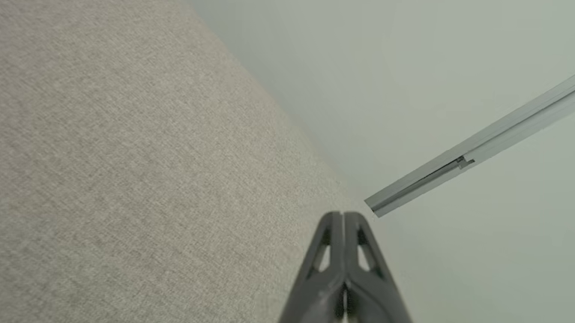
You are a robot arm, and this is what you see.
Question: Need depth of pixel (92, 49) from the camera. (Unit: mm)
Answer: about 248 mm

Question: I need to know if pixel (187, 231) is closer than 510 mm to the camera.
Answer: yes

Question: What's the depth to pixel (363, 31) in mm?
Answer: about 592 mm

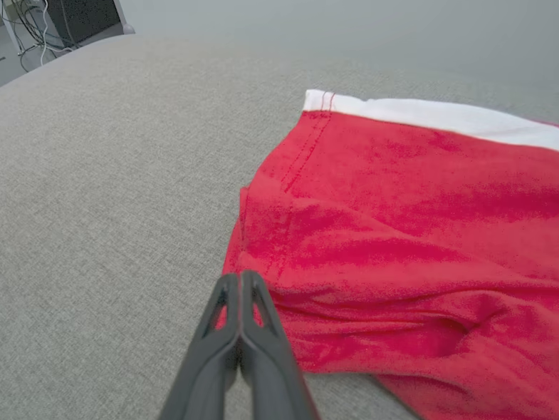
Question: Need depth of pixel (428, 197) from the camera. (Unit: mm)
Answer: about 167 mm

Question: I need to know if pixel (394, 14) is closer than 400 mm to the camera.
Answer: no

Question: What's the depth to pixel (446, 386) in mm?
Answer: about 122 mm

